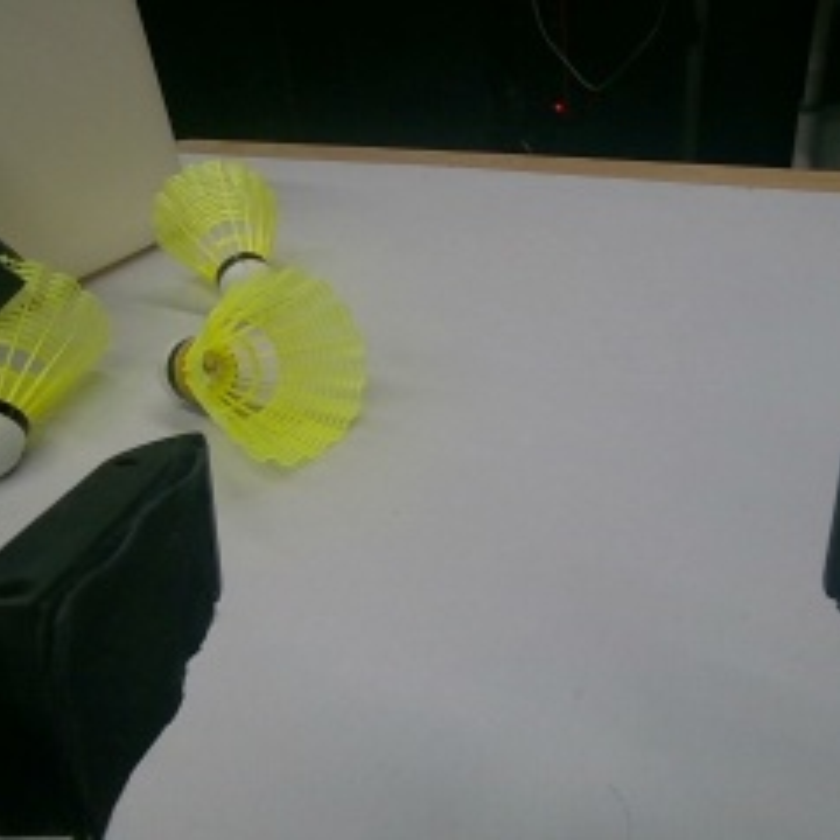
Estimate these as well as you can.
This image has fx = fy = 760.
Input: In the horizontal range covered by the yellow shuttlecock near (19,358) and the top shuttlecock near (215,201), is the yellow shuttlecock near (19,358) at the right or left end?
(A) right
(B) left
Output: B
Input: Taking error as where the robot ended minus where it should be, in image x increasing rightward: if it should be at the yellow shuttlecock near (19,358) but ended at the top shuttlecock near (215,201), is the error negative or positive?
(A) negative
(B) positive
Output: B
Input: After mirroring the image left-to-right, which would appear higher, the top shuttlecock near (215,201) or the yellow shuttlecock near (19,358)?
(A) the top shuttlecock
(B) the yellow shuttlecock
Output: A
